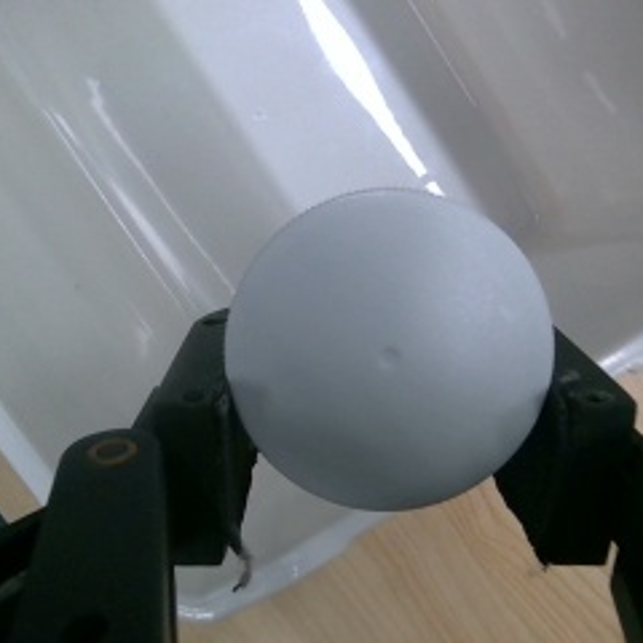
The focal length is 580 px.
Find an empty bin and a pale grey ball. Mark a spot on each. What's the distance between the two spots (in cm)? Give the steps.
Empty bin: pixel (22, 162), depth ≈ 24.7 cm
Pale grey ball: pixel (384, 349), depth ≈ 7.5 cm
Gap in the image plane ≈ 15.3 cm
Depth gap = 24.7 - 7.5 = 17.2 cm
Straight-line distance = √(gap in the image plane² + depth gap²) = √(15.3² + 17.2²) = 23.0 cm
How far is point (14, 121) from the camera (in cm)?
24.4
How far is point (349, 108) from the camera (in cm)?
23.8
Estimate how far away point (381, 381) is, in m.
0.07
